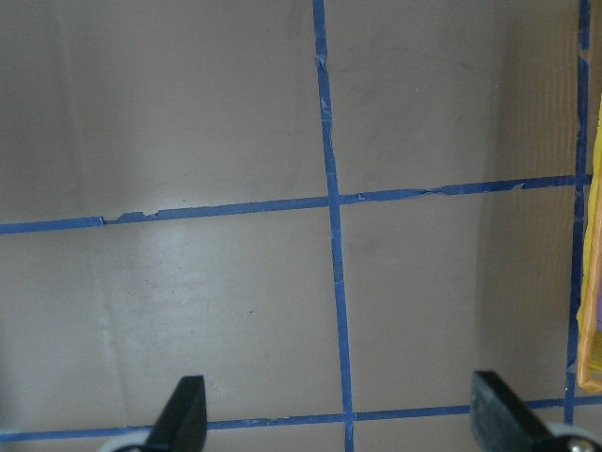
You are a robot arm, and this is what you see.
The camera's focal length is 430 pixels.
- Checking: how far is the point at [474, 169] from my camera right now?
1: 25.8 in
2: 16.3 in
- 2
- Going by depth from the camera, is the point at [291, 116] the nearer one relative to the point at [227, 413]?
1: No
2: Yes
- 2
- Camera distance of the point at [308, 156]?
1: 8.1 in
2: 16.4 in
- 2
- What is the depth value of the point at [325, 148]?
1: 48.0 in
2: 16.3 in
3: 28.0 in
- 2
